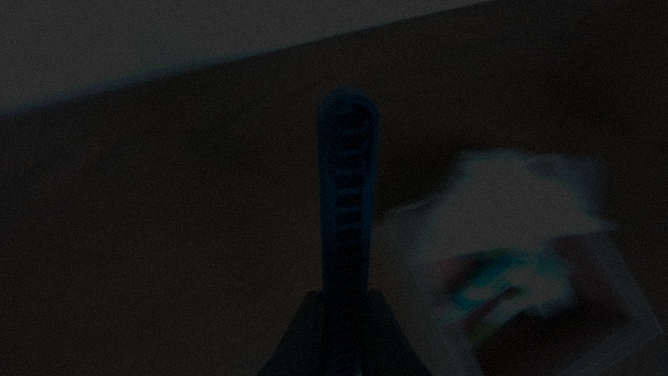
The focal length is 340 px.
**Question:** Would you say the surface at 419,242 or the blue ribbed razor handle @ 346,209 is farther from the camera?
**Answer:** That's the surface at 419,242.

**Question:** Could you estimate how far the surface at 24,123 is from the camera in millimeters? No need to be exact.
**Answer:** 362 millimeters or so.

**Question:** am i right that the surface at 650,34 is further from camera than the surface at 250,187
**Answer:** Yes.

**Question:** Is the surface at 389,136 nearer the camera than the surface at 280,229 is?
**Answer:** No.

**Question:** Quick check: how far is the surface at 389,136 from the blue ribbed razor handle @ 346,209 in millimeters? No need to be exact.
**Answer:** roughly 384 millimeters

